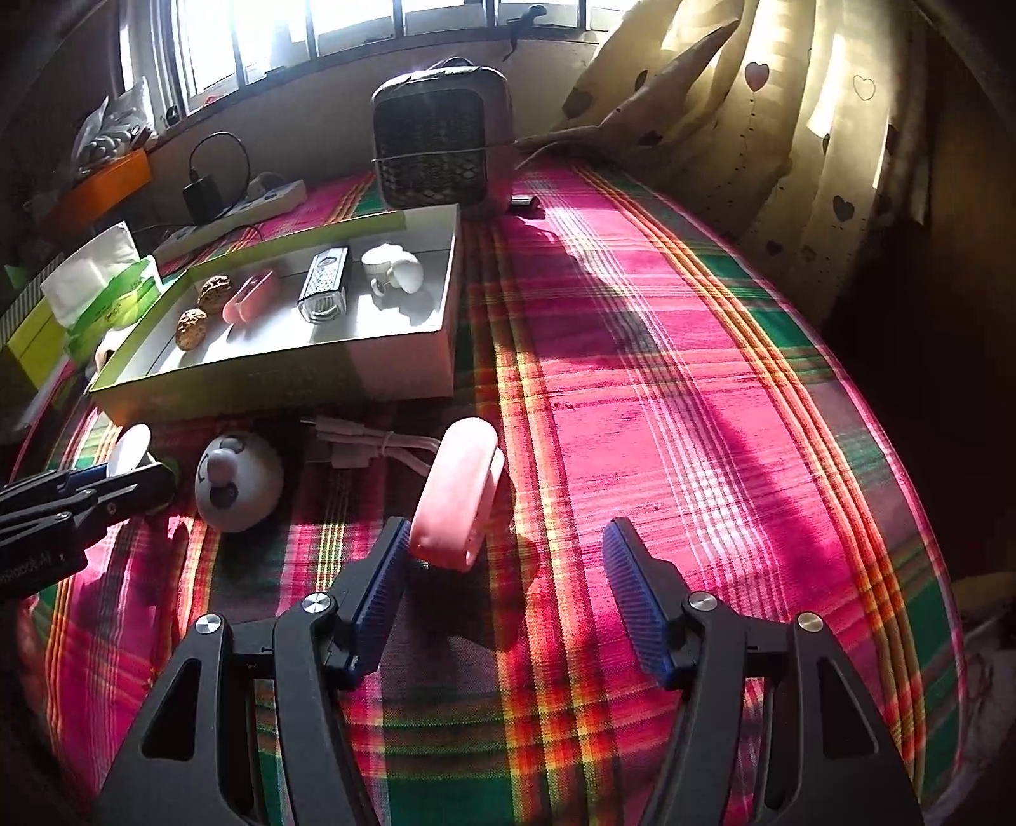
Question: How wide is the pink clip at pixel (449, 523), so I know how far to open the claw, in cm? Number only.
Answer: 2.1

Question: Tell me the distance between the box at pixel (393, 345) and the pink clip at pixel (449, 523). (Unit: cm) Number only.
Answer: 7.1

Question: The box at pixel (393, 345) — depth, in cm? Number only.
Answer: 14.0

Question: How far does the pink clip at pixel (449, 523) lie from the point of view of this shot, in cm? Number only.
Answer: 10.7

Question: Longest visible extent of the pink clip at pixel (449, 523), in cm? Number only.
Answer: 4.7

